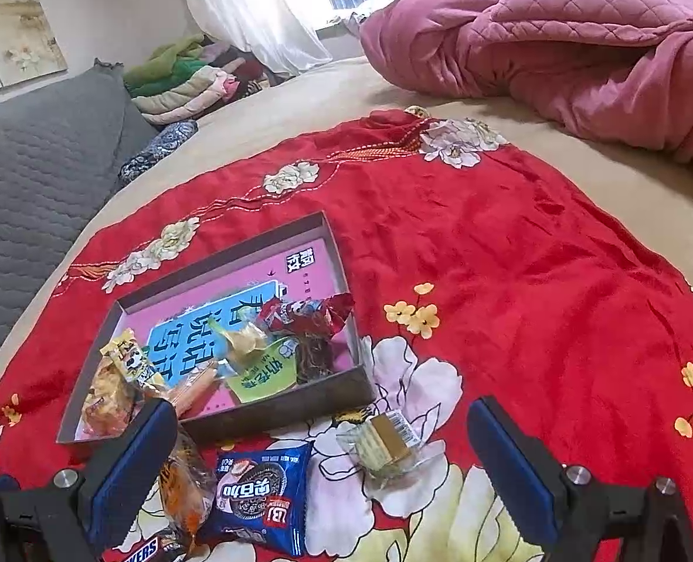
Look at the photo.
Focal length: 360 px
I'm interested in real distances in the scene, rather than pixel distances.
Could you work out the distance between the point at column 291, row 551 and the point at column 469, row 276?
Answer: 9.6 inches
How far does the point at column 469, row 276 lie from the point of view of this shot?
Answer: 11.4 inches
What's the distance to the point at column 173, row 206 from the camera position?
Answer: 25.4 inches
